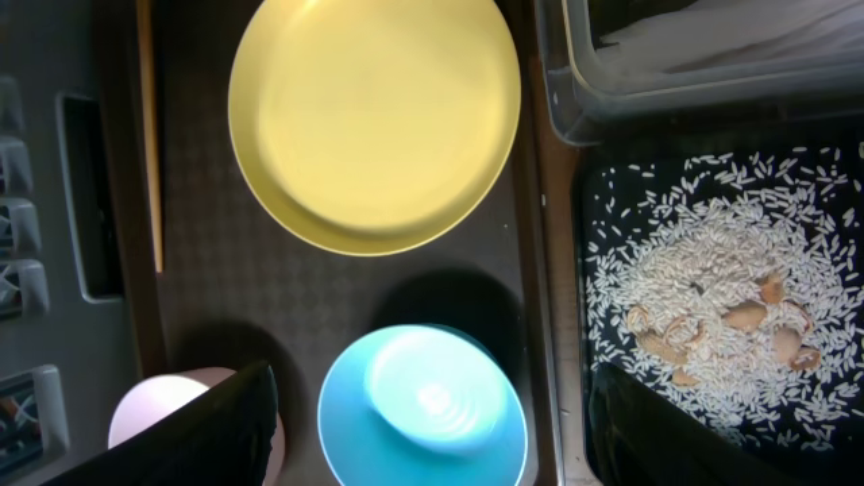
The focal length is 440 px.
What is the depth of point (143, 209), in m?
0.325
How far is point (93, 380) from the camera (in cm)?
30.7
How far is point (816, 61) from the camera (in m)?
0.210
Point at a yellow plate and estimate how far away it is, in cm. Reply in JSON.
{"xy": [373, 92], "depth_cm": 27.9}
